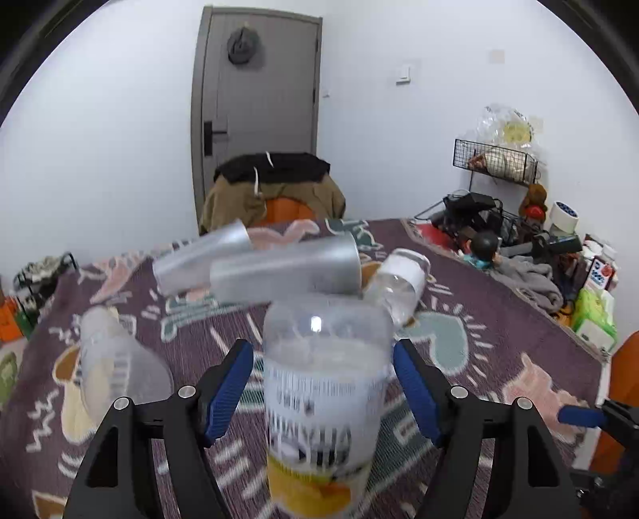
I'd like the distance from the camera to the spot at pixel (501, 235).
Approximately 55.1 centimeters
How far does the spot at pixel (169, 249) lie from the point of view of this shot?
Approximately 36.4 centimeters
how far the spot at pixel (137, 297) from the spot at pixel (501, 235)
Approximately 84.3 centimeters
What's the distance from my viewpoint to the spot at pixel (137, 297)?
Approximately 30.0 centimeters
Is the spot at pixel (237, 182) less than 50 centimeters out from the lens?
Nope
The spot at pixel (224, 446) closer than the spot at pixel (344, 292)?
Yep
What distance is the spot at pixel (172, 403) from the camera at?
Approximately 6.3 centimeters
